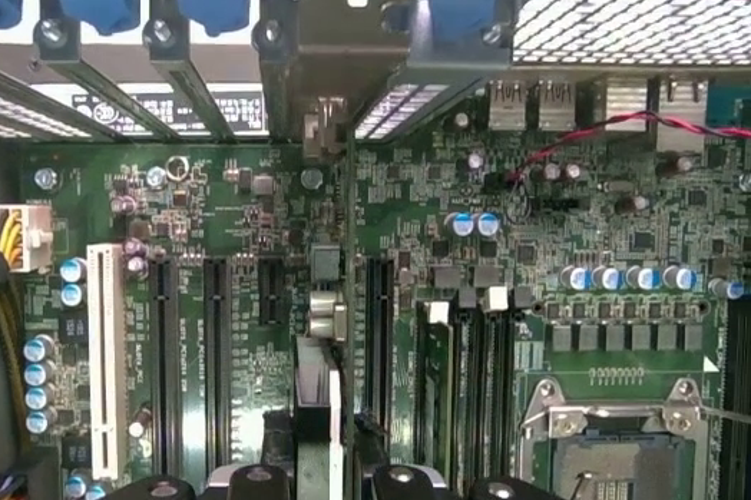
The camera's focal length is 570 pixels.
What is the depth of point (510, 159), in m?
0.214
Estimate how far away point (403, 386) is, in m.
0.219
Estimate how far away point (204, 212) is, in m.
0.214
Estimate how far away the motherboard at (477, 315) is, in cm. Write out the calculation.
Real size ~ 27.4 cm
Edges: (24, 281), (726, 334)
Size in pixels = sqrt((726 - 24)**2 + (334 - 281)**2) = 704 px
Distance from the camera = focal length * real size / size in pixels = 570 * 27.4 / 704 = 22.2 cm
